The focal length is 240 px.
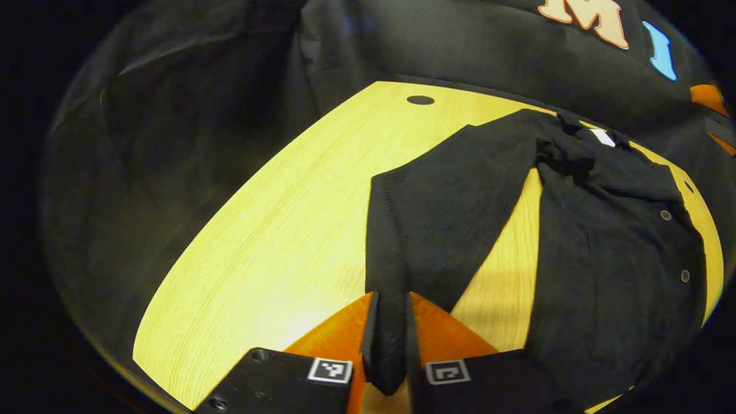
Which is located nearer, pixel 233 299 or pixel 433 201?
pixel 233 299

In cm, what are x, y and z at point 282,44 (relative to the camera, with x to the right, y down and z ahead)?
(-25.9, -51.4, 47.9)

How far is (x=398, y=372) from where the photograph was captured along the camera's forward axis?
0.300 feet

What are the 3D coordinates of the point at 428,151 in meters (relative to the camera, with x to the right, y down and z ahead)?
(0.067, -0.071, 0.249)

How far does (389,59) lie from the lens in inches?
23.30

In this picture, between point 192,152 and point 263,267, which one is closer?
point 263,267

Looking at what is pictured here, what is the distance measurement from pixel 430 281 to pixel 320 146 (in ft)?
0.714

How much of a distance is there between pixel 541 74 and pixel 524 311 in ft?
2.416

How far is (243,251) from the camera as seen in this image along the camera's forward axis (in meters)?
0.165

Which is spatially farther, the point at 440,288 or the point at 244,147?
the point at 244,147

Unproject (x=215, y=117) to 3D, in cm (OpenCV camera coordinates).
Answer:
(-34.6, -21.8, 40.7)

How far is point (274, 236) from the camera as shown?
0.579 feet

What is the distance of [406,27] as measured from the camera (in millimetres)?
493

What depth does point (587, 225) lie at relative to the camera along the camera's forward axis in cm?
14.8

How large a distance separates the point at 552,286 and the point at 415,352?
11.9 cm

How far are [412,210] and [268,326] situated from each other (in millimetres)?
146

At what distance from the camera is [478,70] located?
0.523 meters

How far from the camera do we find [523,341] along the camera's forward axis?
0.100 meters

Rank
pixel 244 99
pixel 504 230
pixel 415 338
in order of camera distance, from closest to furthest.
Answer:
pixel 415 338 → pixel 504 230 → pixel 244 99

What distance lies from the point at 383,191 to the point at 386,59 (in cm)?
63.8

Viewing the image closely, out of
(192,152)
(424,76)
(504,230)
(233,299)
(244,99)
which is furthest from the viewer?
(424,76)

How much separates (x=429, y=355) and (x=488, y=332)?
0.221 ft

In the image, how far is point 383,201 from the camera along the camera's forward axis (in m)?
0.195
